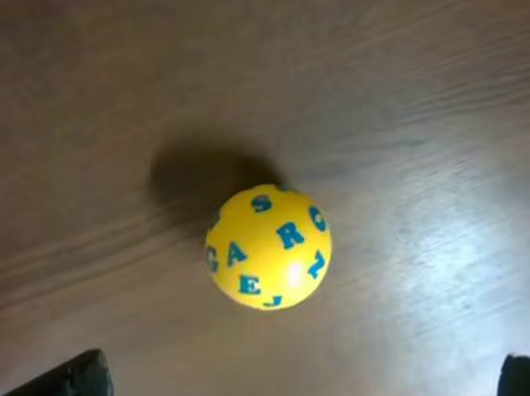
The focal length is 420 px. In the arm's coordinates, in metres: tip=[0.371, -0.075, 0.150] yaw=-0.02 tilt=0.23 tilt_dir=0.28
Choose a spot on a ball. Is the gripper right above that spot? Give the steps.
Ball: pixel (267, 246)
Going straight down, the gripper lands at: (261, 216)
Error right in the picture ≈ 0.001 m
Error up in the picture ≈ -0.012 m
Picture right, in the arm's axes = (cos(yaw), sin(yaw)) = (cos(-0.02), sin(-0.02)) = (1.000, -0.020)
Picture up, in the arm's axes = (-sin(yaw), cos(yaw)) = (0.020, 1.000)
Move = error right * picture right + error up * picture up = 0.001 * (1.000, -0.020) + (-0.012) * (0.020, 1.000) = (0.001, -0.012) m
Goal = tip + move = (0.371, -0.075) + (0.001, -0.012) = (0.372, -0.087) m
Distance to move = sqrt(0.001^2 + (-0.012)^2) = 0.012 m
Lined up (within 0.02 m)? 0.012 < 0.02, so yes
